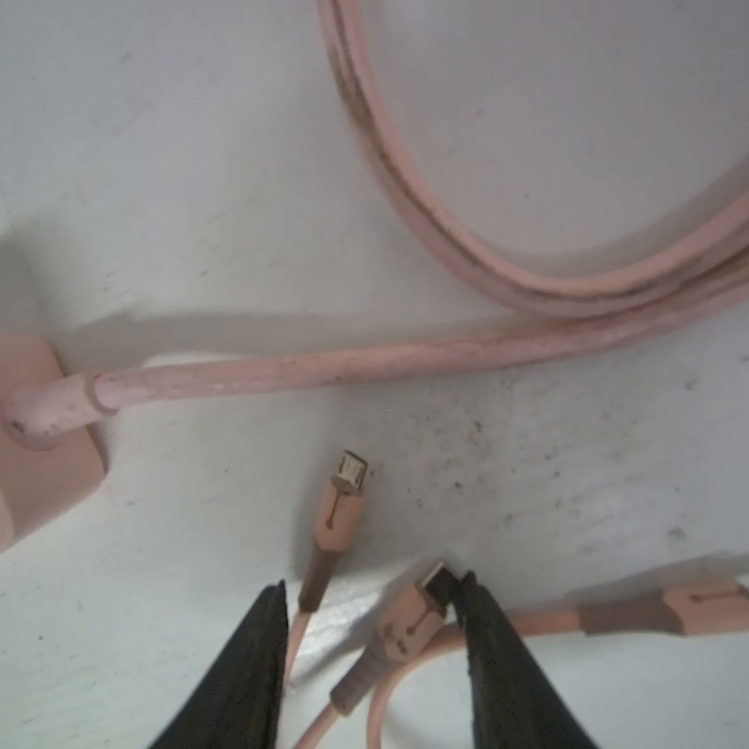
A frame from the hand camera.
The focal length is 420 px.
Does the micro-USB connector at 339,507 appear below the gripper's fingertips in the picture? No.
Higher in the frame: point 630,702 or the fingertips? In the frame, the fingertips appear higher than point 630,702.
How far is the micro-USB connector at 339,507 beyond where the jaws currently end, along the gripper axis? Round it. Around 1 centimetre forward.
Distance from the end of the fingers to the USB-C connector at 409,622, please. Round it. Around 1 centimetre, I'd say.
